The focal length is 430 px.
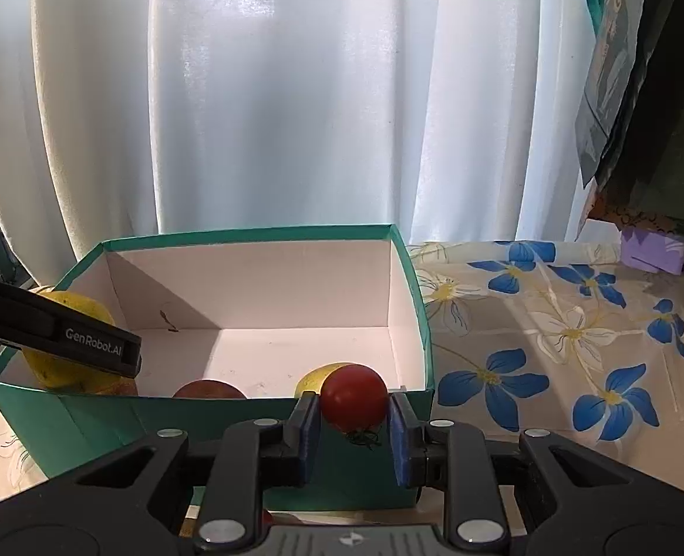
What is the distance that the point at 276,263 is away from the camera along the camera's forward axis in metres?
0.393

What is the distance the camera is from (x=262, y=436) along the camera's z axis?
9.1cm

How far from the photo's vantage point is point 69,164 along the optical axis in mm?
457

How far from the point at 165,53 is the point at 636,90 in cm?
47.1

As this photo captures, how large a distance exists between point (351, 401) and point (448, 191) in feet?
1.566

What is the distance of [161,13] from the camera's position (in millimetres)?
395

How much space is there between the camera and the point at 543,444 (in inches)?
3.10

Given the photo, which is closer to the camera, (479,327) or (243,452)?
(243,452)

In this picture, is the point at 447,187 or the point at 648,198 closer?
the point at 648,198

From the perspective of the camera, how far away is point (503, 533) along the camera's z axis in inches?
2.05

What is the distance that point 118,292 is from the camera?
407 mm

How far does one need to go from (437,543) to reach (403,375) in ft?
0.979

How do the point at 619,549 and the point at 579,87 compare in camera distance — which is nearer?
the point at 619,549

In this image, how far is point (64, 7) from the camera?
0.363 metres

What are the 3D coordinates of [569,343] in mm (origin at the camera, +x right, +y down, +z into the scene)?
(226, 63, 391)

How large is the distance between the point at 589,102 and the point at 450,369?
31.7cm

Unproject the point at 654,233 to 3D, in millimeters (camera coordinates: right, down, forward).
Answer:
(322, -50, 367)

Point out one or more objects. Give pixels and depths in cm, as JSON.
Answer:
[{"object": "worktop", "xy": [611, 373], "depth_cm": 34.8}]
